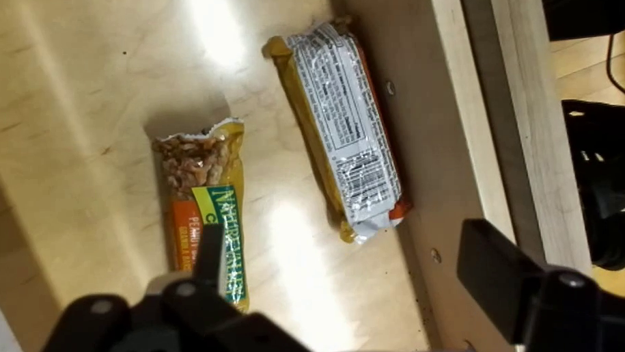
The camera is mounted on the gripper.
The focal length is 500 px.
From the image, the width of the silver-backed bar at pixel (345, 117) is estimated at 44 mm.
The straight-line distance between the Nature Valley bar at pixel (199, 179) and the silver-backed bar at pixel (345, 117) is 85 mm.
Taking its longest dimension, the silver-backed bar at pixel (345, 117) measures about 123 mm.
